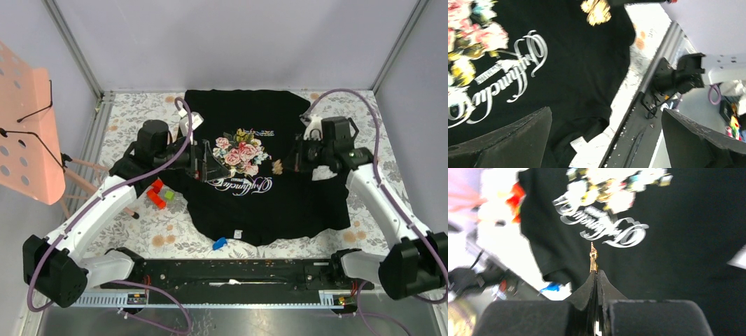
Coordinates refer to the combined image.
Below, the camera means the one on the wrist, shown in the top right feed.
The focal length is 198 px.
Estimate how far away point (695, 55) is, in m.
0.496
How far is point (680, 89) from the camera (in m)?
0.520
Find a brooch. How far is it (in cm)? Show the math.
Position in the image: (596, 7)
Edges: (585, 13), (607, 3)
Span in the image = sqrt((607 - 585)^2 + (13 - 3)^2) = 24 px
Real span ≈ 3.5 cm
Distance = focal length * real span / span in the image = 198 * 3.5 / 24 = 28.9 cm
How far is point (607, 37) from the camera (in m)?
0.505
